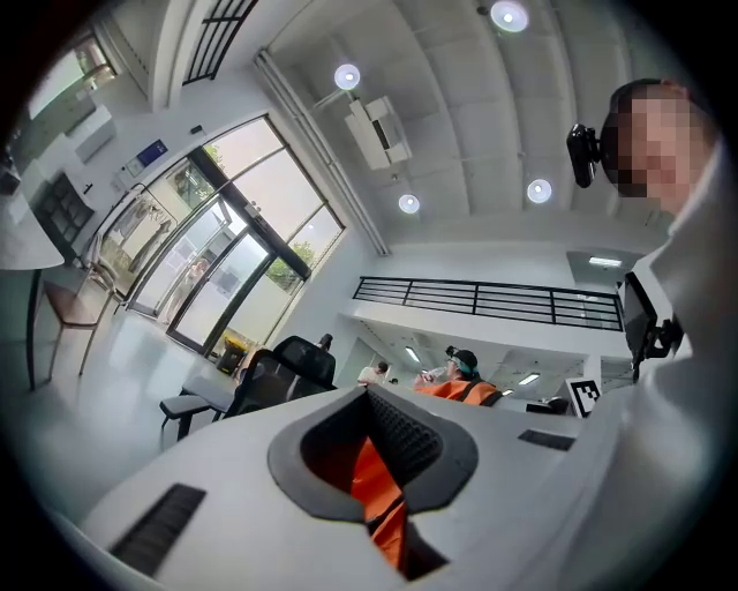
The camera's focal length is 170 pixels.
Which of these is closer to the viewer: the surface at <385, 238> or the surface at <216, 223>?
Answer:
The surface at <216, 223>.
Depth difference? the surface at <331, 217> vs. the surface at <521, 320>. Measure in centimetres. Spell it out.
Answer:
One hundred ninety centimetres.
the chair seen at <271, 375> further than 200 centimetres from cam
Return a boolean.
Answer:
False
